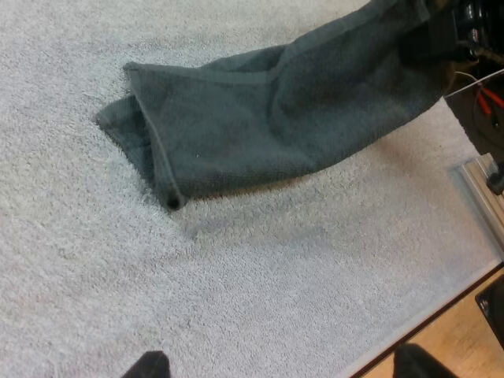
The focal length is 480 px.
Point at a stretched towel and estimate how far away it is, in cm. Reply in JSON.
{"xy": [277, 113], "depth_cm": 38.3}
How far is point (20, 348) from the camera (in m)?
0.255
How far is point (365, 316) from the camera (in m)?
0.383
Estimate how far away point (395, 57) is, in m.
0.343
